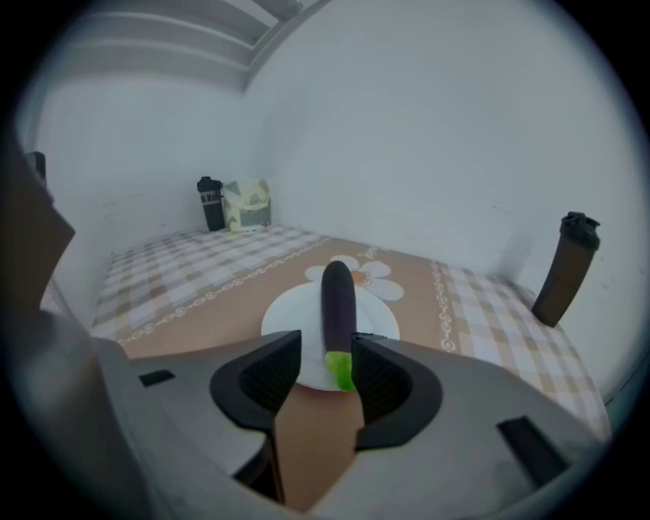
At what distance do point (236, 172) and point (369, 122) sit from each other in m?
0.66

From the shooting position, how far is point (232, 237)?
0.47 meters

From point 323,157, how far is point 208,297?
1.629 feet

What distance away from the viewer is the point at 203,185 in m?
0.46

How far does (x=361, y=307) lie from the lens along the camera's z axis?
0.638 ft

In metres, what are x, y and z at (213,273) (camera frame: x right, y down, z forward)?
(-0.220, 0.032, 0.261)

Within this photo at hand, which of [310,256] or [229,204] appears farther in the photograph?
[229,204]

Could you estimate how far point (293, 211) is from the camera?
0.59 meters

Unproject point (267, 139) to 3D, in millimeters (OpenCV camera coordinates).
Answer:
(-247, -500, 531)

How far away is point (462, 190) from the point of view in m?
0.30

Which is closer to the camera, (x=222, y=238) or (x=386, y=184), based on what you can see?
(x=386, y=184)

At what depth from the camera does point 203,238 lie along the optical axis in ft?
1.48

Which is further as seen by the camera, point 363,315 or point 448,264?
point 448,264

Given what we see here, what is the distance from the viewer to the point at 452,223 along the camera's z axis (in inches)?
13.33

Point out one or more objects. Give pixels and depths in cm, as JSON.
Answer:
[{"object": "white plate", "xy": [282, 317], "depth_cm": 17.1}, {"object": "desk", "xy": [193, 296], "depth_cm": 19.7}]

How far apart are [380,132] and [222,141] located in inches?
27.79

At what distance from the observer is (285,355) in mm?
78

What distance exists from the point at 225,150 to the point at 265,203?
387 millimetres
